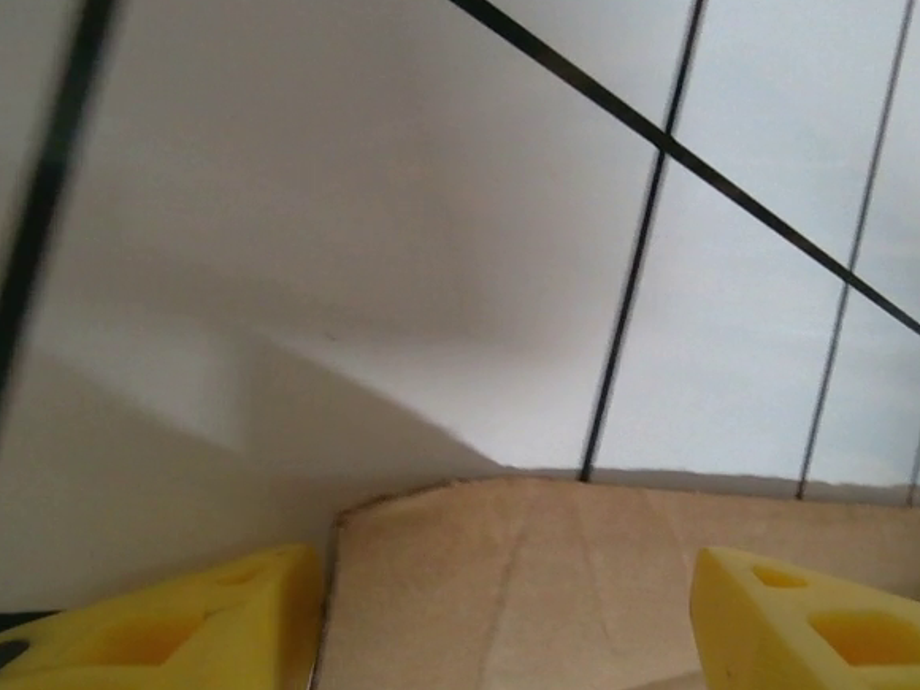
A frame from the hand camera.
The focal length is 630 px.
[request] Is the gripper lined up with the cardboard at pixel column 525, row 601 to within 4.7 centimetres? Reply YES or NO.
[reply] YES
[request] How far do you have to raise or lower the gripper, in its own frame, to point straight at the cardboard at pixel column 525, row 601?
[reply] down by 3 centimetres
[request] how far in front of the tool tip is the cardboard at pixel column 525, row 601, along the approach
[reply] 2 centimetres
